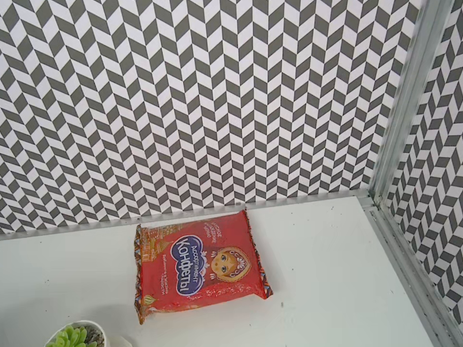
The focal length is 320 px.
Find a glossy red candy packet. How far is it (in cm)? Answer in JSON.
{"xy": [199, 266], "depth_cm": 57.8}
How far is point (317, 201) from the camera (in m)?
0.713
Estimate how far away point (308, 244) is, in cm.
65.0
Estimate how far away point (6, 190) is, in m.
0.675
